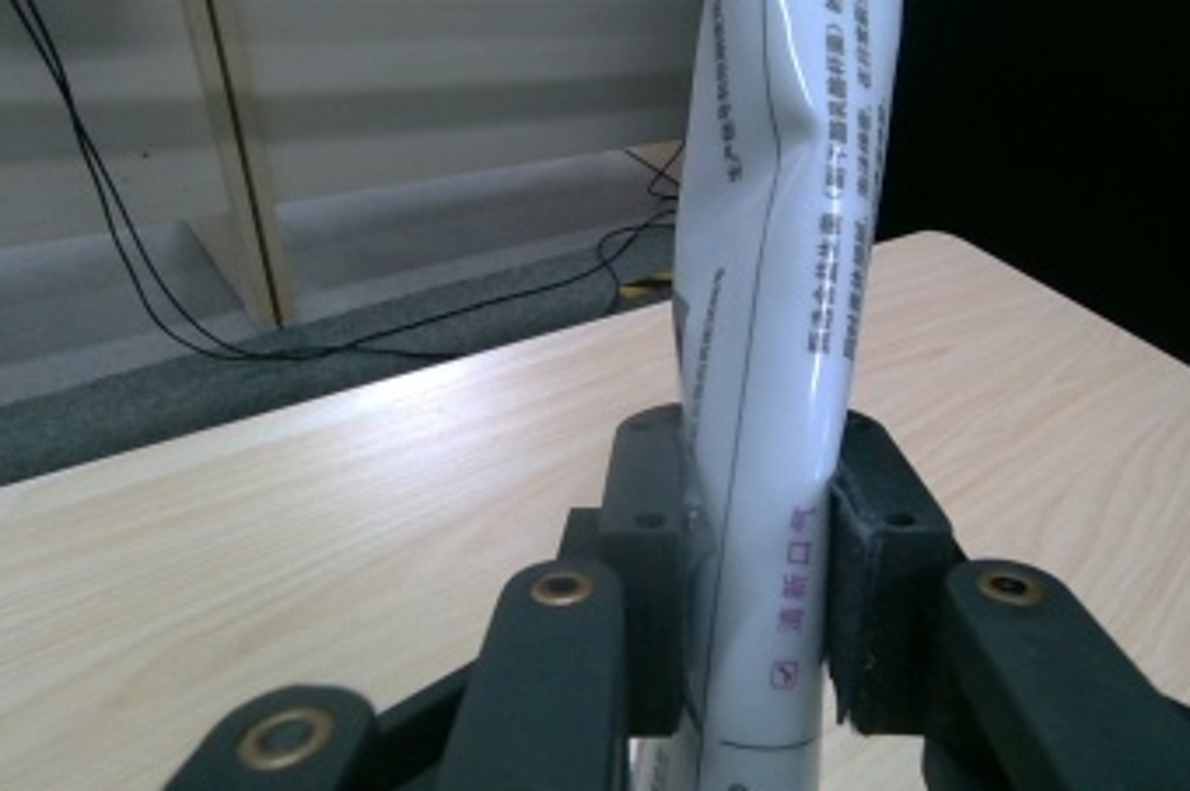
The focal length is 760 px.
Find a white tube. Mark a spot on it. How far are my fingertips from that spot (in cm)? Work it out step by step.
Where the fingertips would meet: at (737, 470), depth ≈ 11.4 cm
White tube: at (792, 78), depth ≈ 8.5 cm
Ahead = object depth − fingertip depth = 8.5 − 11.4 = -2.9 cm
Right of the fingertips ≈ 0.4 cm
Down from the fingertips ≈ -4.6 cm
Total distance = √(ahead² + right² + down²) = √((-2.9)² + 0.4² + (-4.6)²) = 5.5 cm
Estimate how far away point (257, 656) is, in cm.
24.8
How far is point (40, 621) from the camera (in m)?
0.245
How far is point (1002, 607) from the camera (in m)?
0.069
